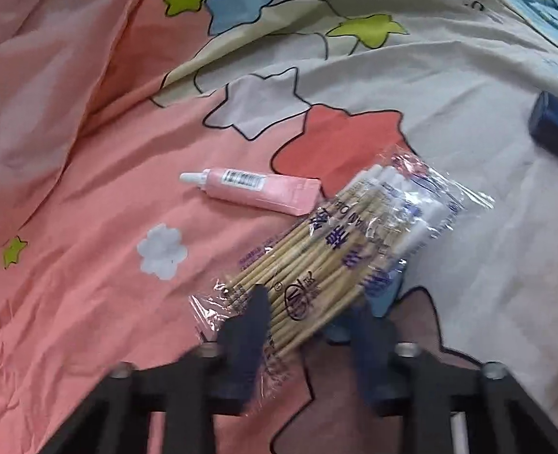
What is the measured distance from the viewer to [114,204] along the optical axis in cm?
16.5

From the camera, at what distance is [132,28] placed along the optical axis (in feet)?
0.588

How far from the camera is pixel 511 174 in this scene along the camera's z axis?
0.433 feet

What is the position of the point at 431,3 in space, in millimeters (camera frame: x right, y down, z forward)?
(142, -218, 200)

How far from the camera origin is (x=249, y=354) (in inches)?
3.36

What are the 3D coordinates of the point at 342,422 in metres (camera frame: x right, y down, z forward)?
(0.024, 0.082, 0.103)

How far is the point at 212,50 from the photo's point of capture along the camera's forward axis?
0.648ft

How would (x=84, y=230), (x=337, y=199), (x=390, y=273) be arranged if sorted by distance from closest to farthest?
(x=390, y=273), (x=337, y=199), (x=84, y=230)

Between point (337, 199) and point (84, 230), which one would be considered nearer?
point (337, 199)

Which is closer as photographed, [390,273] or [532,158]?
[390,273]

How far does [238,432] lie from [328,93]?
0.195 metres

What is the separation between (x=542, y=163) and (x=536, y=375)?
128 mm

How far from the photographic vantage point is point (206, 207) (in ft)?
0.502

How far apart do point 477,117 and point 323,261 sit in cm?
14.2

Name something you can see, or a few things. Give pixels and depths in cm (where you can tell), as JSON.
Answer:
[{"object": "crumpled pink cloth", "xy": [28, 33]}, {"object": "pink tube", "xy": [260, 188], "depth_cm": 14.6}, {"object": "star-print bedsheet", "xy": [76, 299], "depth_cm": 14.1}]

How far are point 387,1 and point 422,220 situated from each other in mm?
227

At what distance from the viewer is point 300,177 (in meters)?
0.153

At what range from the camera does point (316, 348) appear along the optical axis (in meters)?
0.118
